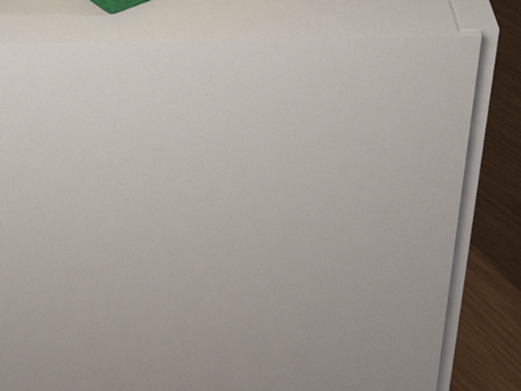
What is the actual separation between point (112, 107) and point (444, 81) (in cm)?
11.9

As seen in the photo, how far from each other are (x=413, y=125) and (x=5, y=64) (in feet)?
0.486

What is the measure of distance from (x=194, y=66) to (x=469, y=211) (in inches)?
4.99

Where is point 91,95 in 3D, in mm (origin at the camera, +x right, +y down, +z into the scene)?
(-60, -36, 413)

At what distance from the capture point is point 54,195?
441 mm

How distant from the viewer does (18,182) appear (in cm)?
43.7

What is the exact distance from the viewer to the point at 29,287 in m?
0.471

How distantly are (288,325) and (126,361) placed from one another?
7.2 centimetres

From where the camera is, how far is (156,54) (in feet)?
1.324

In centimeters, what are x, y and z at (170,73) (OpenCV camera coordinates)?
(-3.2, -4.3, 40.8)

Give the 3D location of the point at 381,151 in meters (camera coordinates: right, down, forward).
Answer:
(0.045, -0.017, 0.432)

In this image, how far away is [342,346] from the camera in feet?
1.627

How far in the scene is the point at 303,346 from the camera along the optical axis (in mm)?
495

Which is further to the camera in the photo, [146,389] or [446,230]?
[146,389]

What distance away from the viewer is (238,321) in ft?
1.592

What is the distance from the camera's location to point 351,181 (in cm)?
44.0

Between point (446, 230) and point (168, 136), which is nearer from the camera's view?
point (168, 136)

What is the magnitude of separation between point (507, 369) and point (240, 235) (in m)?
1.565

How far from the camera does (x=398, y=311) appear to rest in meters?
0.484

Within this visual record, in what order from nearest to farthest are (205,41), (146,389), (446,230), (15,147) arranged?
(205,41) < (15,147) < (446,230) < (146,389)

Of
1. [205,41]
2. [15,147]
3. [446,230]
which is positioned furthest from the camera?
[446,230]

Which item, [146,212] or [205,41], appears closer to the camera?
[205,41]

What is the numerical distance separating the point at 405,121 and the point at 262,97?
0.054 metres
